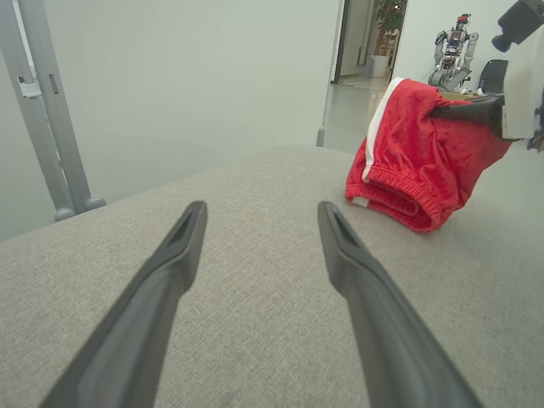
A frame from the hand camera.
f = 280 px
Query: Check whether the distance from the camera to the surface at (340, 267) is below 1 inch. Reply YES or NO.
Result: NO.
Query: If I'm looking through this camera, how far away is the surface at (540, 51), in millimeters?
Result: 216 millimeters.
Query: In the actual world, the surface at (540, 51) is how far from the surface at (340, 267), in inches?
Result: 10.7 inches.
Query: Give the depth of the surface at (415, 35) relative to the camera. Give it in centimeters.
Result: 325.6 centimeters.
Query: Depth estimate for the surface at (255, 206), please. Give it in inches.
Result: 13.7 inches.
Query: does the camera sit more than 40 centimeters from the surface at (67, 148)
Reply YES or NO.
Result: YES.
